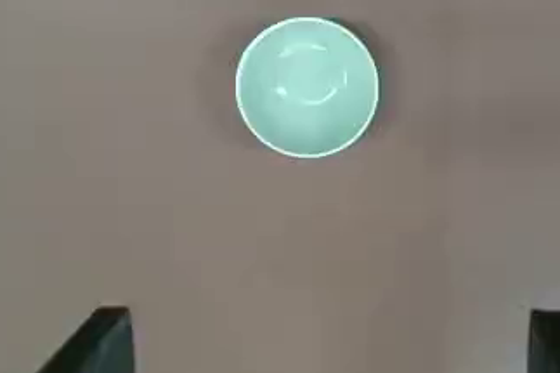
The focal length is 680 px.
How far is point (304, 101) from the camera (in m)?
0.60
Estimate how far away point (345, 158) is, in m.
0.64
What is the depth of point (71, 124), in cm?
61.9
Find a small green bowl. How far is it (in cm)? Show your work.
Pixel: (307, 77)
Edge pixels: (236, 87), (378, 87)
Size in pixels = 378 − 236 = 142 px
Physical size ≈ 12.2 cm
Depth = focal length × physical size / size in pixels = 680 × 12.2 / 142 = 58.4 cm
